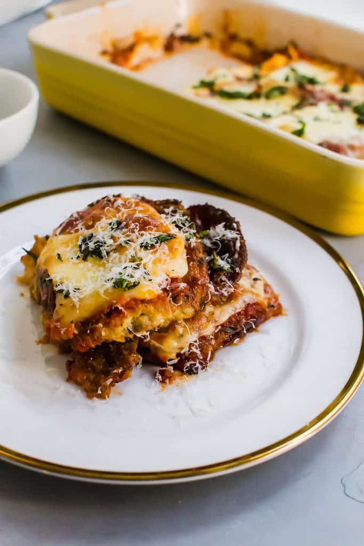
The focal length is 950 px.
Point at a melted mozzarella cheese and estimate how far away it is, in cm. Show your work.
Location: (115, 264)
Endpoints: (53, 285), (183, 237)
Size in pixels = √((183 - 53)² + (285 - 237)²) = 139 px
True size ≈ 6.9 cm
Distance from the camera = focal length × true size / size in pixels = 950 × 6.9 / 139 = 47.2 cm
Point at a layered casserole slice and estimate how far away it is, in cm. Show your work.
Location: (144, 288)
Endpoints: (31, 295), (265, 281)
Size in pixels = √((265 - 31)² + (295 - 281)²) = 234 px
True size ≈ 11.9 cm
Distance from the camera = focal length × true size / size in pixels = 950 × 11.9 / 234 = 48.3 cm
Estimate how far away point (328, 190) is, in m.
0.581
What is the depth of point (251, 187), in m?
0.628
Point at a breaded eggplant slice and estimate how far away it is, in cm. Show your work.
Location: (220, 247)
Endpoints: (207, 203), (226, 298)
Size in pixels = √((226 - 207)² + (298 - 203)²) = 97 px
True size ≈ 5.2 cm
Distance from the camera = focal length × true size / size in pixels = 950 × 5.2 / 97 = 50.9 cm
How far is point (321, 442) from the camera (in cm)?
46.8
